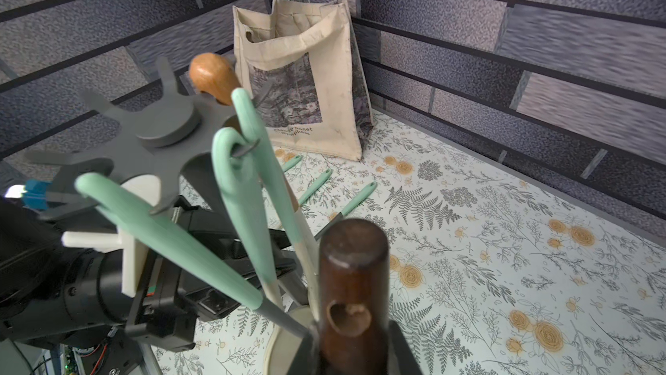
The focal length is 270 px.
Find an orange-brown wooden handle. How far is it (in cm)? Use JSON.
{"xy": [214, 79], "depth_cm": 12.9}
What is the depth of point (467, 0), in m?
0.516
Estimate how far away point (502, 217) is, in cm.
54.3
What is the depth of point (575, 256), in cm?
47.9
